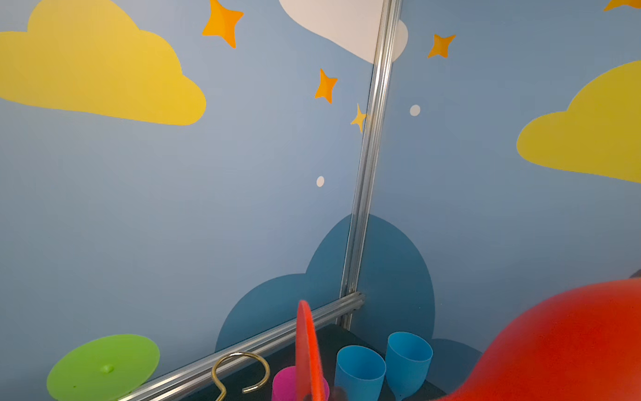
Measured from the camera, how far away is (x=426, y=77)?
0.748m

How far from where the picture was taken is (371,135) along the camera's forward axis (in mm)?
827

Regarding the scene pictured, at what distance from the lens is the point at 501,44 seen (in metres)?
0.647

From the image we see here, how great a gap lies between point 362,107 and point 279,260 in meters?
0.410

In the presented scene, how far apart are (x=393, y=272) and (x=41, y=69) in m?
0.758

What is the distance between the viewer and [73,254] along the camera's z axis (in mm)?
416

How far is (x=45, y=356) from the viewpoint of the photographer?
413 mm

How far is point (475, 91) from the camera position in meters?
0.680

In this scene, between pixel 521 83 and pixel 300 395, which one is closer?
pixel 300 395

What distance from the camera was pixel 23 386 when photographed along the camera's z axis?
0.402 m

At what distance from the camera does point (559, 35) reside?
0.588 m

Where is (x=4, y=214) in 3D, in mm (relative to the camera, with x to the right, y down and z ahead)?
(-364, 16, 361)

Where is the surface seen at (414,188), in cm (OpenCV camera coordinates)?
(23.3, -2.1, 77.8)

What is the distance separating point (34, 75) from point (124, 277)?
26.3 centimetres

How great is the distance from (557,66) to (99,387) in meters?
0.779

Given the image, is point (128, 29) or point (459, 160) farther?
point (459, 160)

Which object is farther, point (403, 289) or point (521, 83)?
point (403, 289)
